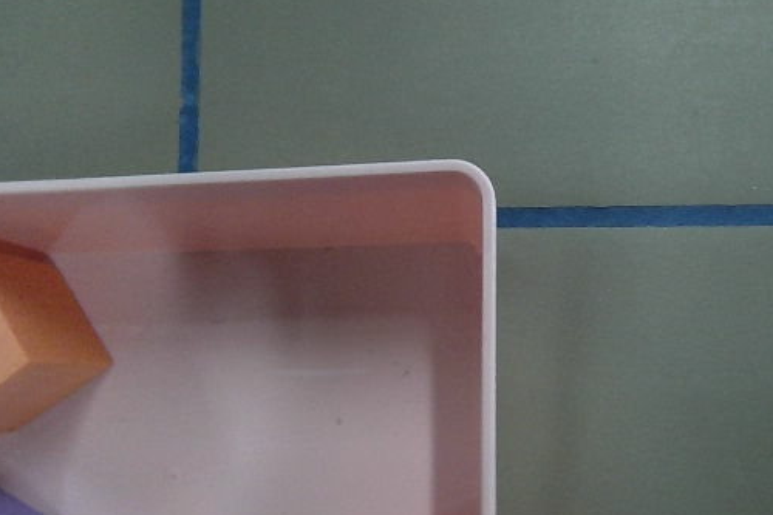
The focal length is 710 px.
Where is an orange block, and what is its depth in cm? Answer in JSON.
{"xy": [36, 348], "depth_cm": 30.8}
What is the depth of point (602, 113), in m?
0.344
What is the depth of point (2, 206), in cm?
27.8
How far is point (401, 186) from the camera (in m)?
0.258
